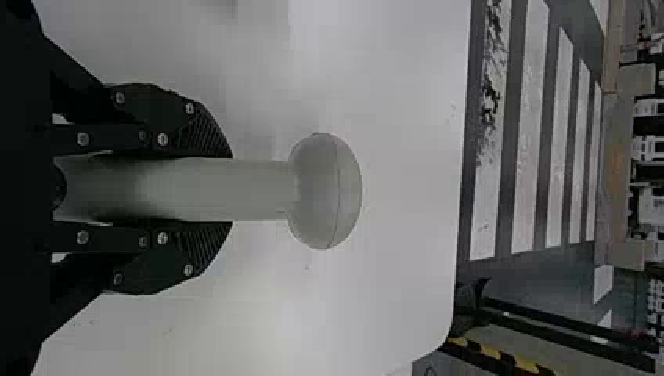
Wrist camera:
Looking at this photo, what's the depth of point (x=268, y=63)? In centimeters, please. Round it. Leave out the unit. 26
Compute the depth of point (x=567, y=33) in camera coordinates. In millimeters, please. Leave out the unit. 3614
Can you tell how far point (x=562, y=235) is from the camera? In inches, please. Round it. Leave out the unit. 150
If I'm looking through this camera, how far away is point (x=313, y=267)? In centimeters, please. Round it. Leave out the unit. 30
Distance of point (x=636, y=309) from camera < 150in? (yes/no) no
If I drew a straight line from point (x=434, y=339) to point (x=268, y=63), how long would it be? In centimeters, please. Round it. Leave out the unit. 39
